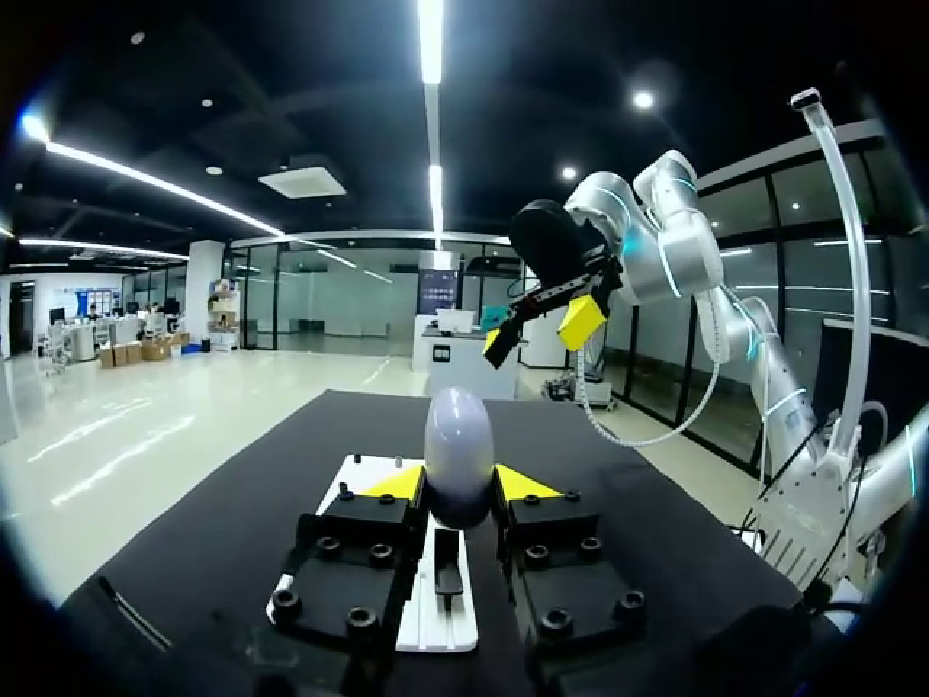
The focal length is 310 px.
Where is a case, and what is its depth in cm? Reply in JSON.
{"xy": [460, 443], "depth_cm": 9.6}
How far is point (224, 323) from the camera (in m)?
4.21
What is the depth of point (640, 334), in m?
3.30
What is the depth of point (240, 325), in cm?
463.4
